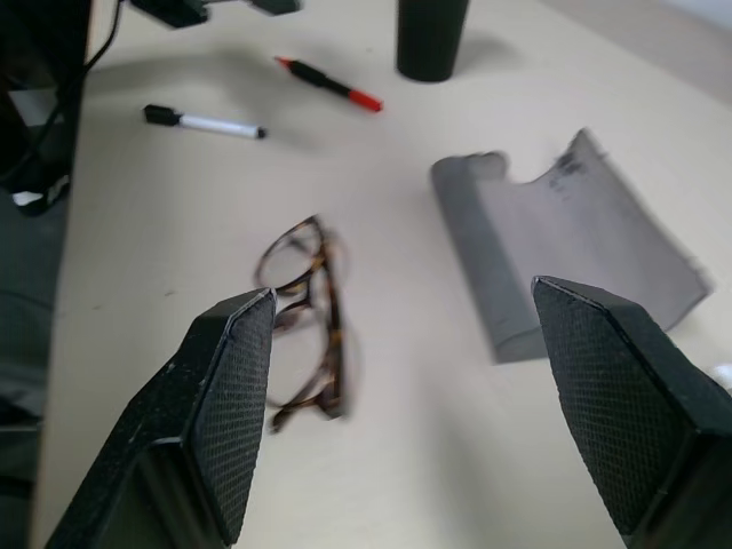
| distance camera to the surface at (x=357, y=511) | 17.9 cm |
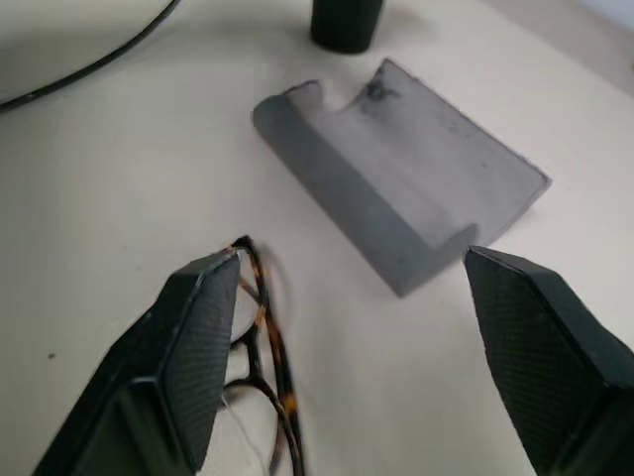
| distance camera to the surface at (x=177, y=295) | 7.2 cm |
